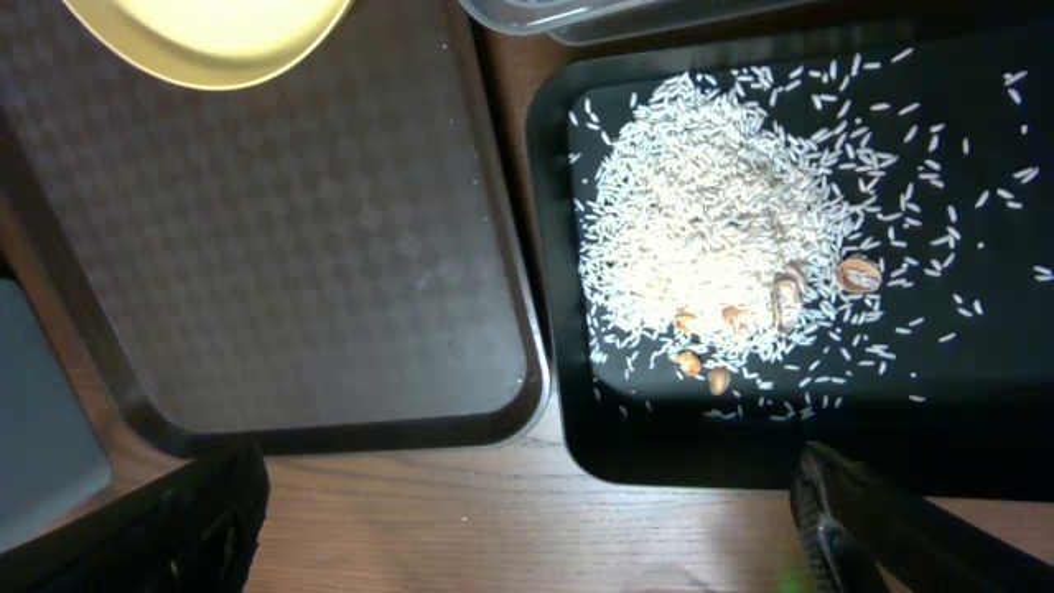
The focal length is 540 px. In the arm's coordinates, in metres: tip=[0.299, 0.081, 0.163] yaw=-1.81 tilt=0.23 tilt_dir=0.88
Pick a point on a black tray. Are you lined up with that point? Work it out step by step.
Black tray: at (960, 445)
Spot straight below the gripper: (599, 252)
Offset right in the picture ≈ 0.167 m
Offset up in the picture ≈ -0.079 m
Picture right, in the arm's axes = (cos(yaw), sin(yaw)) = (cos(-1.81), sin(-1.81)) = (-0.237, -0.972)
Picture up, in the arm's axes = (-sin(yaw), cos(yaw)) = (0.972, -0.237)
Move = offset right × picture right + offset up × picture up = 0.167 × (-0.237, -0.972) + (-0.079) × (0.972, -0.237) = (-0.116, -0.144) m
New position = tip + move = (0.299, 0.081) + (-0.116, -0.144) = (0.183, -0.063) m
Distance to move = √((-0.116)² + (-0.144)²) = 0.185 m
Lined up (within 0.02 m)? 0.185 ≥ 0.02, so no
